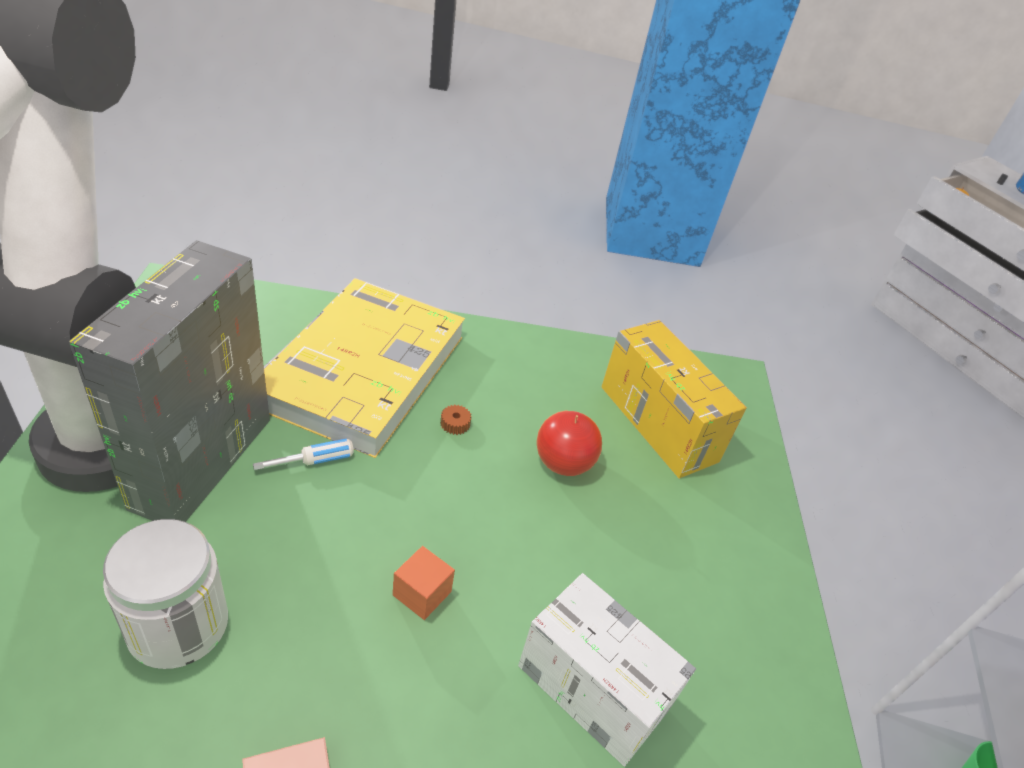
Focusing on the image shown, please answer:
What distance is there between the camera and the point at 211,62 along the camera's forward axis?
117.82 inches

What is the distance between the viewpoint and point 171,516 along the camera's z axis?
73.2cm

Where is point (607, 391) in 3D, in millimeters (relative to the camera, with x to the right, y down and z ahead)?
(121, 9, 971)

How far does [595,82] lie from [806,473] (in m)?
2.21

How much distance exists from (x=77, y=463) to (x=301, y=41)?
298.2cm

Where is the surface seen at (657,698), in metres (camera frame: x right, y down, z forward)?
(0.115, 0.249, 0.607)

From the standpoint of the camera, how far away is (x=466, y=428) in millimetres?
889

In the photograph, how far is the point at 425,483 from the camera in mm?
832

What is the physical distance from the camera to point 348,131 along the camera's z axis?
2746 millimetres

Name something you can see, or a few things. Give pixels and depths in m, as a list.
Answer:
- screwdriver (313, 454): 0.815 m
- box (671, 398): 0.861 m

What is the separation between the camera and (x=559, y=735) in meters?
0.66

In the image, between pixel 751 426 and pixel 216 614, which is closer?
pixel 216 614

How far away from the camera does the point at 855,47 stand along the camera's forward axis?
3.37m

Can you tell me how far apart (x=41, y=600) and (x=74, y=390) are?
188 mm

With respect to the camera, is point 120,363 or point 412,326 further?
point 412,326

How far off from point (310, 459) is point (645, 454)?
1.260ft

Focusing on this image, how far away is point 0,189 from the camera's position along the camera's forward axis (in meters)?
0.60

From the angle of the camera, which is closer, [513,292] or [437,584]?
[437,584]
